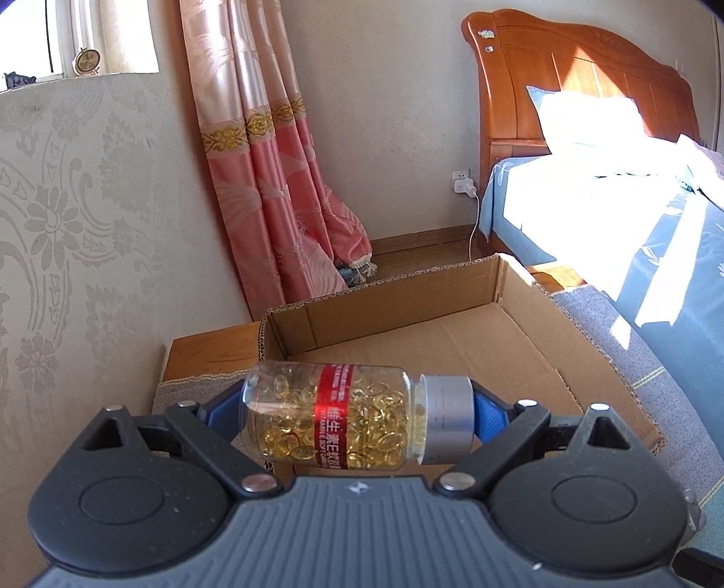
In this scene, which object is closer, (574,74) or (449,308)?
(449,308)

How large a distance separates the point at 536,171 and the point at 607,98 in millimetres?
679

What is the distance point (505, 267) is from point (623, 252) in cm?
55.8

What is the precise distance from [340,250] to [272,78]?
612 millimetres

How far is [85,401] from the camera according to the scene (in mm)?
213

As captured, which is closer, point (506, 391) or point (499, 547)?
point (499, 547)

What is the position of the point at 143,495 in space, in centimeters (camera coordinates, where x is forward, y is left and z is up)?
(4.8, 4.1, -3.7)

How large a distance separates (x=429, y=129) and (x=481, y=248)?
547 millimetres

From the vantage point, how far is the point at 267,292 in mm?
856

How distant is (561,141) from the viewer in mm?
989

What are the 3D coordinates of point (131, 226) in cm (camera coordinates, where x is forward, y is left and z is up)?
(34.8, 28.5, 9.7)

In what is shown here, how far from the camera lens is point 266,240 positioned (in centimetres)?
76.8

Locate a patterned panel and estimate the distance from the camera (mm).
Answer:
(81, 225), 243 mm

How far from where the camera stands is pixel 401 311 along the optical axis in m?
0.332

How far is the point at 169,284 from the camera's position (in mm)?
440

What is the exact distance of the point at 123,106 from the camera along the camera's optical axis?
12.36 inches

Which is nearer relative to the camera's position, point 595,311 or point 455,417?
point 455,417

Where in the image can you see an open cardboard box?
[452, 334]

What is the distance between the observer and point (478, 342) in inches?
12.51
